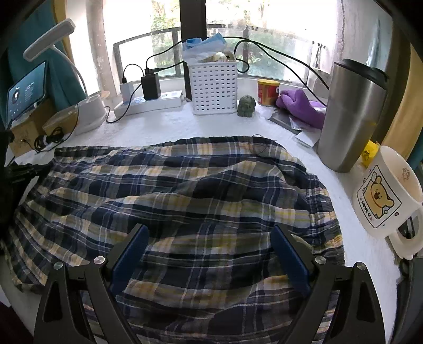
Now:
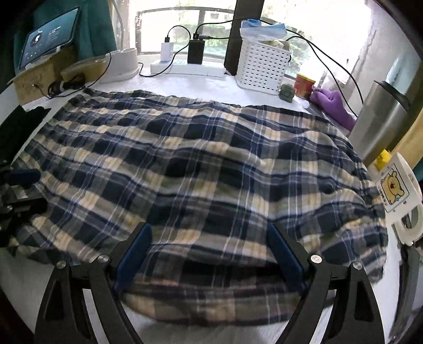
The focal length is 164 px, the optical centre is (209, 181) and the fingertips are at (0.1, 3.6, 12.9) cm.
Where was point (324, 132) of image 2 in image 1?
[265, 156]
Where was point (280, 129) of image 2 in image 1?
[209, 164]
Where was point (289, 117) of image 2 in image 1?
[224, 145]
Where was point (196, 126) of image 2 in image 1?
[125, 186]
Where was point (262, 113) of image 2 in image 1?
[192, 148]
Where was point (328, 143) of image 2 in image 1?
[265, 174]
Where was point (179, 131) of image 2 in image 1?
[112, 192]
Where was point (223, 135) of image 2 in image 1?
[146, 192]
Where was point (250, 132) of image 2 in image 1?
[172, 180]
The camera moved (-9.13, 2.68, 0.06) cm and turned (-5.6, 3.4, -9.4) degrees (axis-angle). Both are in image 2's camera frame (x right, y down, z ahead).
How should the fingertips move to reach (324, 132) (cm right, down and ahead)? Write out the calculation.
Match in image 1: (265, 156)
Lens distortion: too large to triangulate
Estimated depth ≈ 14.7 cm
Right of the camera ≈ 13.2 cm
Down from the camera ≈ -5.6 cm
Offset = (right, down, depth) − fingertips = (13.2, -5.6, 14.7) − (0.1, 3.6, 12.9) = (13.1, -9.2, 1.8) cm
Would the fingertips close on that exact spot? no
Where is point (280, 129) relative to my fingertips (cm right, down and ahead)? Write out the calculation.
Match in image 1: (209, 164)
Lens distortion: too large to triangulate
Estimated depth ≈ 15.9 cm
Right of the camera ≈ 7.7 cm
Down from the camera ≈ -5.7 cm
Offset = (right, down, depth) − fingertips = (7.7, -5.7, 15.9) − (0.1, 3.6, 12.9) = (7.6, -9.3, 3.0) cm
Would the fingertips close on that exact spot? no
